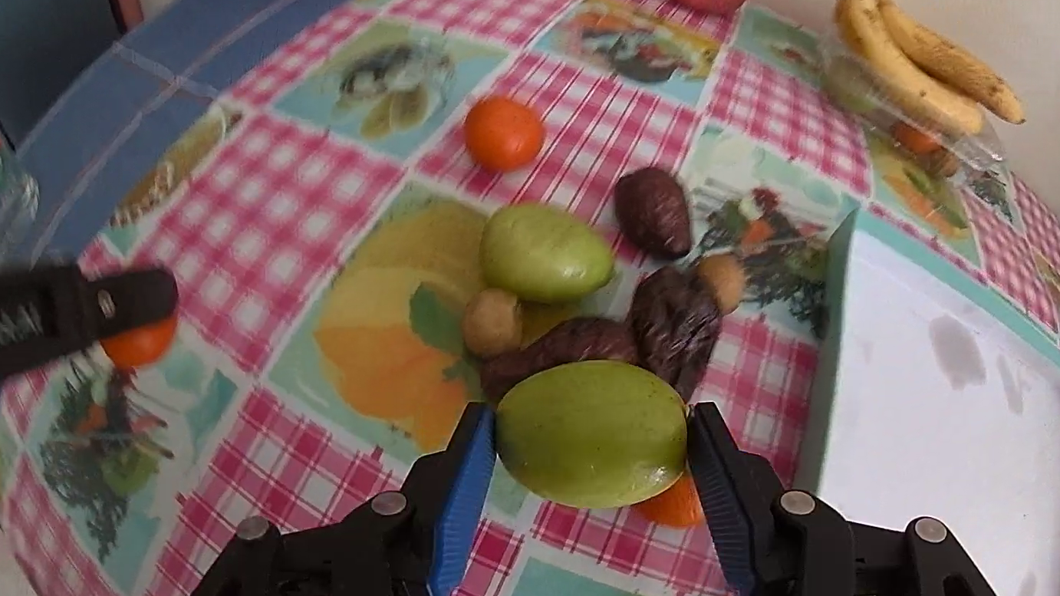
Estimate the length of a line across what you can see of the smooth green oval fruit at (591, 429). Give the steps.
Physical span ≈ 3.7 cm
Endpoints: (591, 360), (591, 507)
Span in pixels = 507 - 360 = 147 px
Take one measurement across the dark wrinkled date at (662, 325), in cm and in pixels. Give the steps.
Physical span ≈ 3.5 cm
Endpoints: (629, 313), (713, 345)
Span in pixels = √((713 - 629)² + (345 - 313)²) = 90 px
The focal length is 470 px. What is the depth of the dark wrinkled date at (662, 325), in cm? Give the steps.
Distance = focal length · physical span / span in pixels = 470 · 3.5 / 90 = 18.3 cm
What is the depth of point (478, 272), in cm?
19.4
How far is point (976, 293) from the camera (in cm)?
21.6
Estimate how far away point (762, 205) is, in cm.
24.4
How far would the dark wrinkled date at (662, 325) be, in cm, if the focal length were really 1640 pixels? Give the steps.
Distance = focal length · physical span / span in pixels = 1640 · 3.5 / 90 = 63.8 cm
